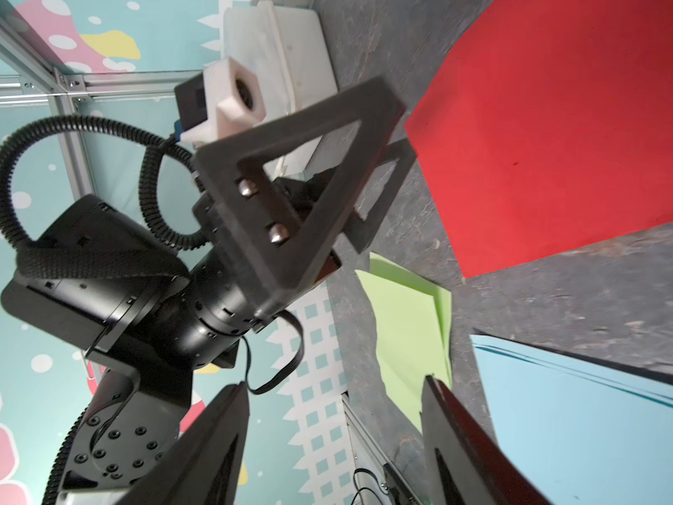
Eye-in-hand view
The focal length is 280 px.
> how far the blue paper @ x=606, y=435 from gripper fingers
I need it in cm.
18.7 centimeters
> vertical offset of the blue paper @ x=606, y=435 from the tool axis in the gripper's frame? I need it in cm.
down: 8.1 centimeters
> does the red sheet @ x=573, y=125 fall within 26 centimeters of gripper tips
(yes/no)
yes
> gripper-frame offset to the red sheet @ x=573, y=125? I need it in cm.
right: 13.0 centimeters / up: 7.4 centimeters / forward: 10.1 centimeters
